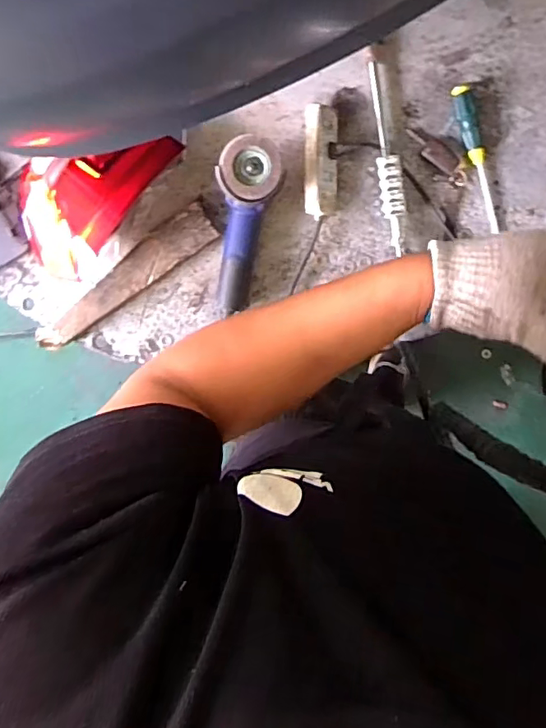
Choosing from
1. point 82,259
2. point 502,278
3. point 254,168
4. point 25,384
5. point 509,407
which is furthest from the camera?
point 25,384

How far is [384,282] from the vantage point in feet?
1.305

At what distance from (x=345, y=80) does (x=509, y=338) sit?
2.323 feet

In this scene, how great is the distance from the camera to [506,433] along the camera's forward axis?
4.973ft

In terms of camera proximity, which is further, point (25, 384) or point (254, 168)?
point (25, 384)

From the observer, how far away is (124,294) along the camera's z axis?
951mm

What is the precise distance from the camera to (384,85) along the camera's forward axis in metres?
0.909

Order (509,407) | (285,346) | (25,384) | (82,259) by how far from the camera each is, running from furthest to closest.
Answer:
1. (25,384)
2. (509,407)
3. (82,259)
4. (285,346)

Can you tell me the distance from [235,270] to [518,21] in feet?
2.035

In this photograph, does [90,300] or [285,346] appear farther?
[90,300]

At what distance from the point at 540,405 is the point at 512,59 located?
92.7 cm

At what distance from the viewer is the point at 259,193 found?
0.862 metres

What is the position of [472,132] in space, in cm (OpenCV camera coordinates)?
(32.9, -38.2, 89.7)

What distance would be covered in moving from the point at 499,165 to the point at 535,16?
239 mm

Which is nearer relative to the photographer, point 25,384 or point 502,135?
point 502,135

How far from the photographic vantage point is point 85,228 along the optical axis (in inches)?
36.28

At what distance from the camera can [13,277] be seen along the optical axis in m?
1.000

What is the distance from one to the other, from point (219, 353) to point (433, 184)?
680mm

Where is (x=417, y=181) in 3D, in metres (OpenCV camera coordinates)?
(0.246, -0.312, 0.928)

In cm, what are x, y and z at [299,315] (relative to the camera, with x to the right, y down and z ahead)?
(2.0, -3.7, 41.2)

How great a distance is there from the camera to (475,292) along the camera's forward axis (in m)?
0.371

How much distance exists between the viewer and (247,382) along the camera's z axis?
0.414 m

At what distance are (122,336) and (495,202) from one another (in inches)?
27.60
